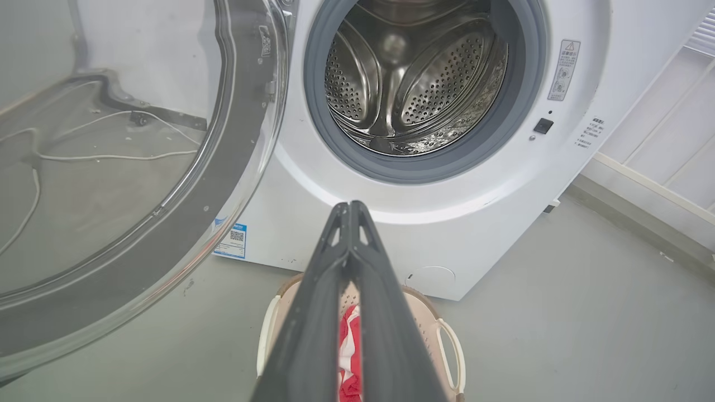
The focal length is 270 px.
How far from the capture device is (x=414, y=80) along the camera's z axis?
749 mm

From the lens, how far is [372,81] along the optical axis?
74.9cm

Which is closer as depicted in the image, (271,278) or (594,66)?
(594,66)

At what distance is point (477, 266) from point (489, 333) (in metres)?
0.216

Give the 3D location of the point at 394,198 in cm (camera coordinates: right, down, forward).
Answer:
(7.2, 1.0, 51.2)

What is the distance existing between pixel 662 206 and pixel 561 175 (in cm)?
167.0

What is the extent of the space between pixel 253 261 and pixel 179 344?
19.6 centimetres

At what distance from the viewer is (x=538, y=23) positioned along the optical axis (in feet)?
1.116

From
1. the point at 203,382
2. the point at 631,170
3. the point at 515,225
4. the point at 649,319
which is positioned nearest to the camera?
the point at 203,382

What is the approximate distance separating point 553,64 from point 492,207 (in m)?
0.244

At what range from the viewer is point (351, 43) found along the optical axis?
69.7cm

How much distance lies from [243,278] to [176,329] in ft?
0.495

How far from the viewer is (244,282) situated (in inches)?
23.71

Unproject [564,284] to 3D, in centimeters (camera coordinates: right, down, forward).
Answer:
(69.8, 30.6, 89.3)

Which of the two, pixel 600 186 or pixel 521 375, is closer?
pixel 521 375

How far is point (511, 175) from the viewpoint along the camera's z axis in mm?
476

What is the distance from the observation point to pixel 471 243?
0.557m

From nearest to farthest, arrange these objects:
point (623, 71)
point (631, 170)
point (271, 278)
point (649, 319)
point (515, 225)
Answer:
point (623, 71) < point (515, 225) < point (271, 278) < point (649, 319) < point (631, 170)

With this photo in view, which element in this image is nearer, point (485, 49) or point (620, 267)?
point (485, 49)

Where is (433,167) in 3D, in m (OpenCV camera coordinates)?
(0.136, -0.045, 0.482)

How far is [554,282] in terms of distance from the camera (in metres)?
0.889

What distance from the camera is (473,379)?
0.572m

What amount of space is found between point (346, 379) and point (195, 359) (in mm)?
272
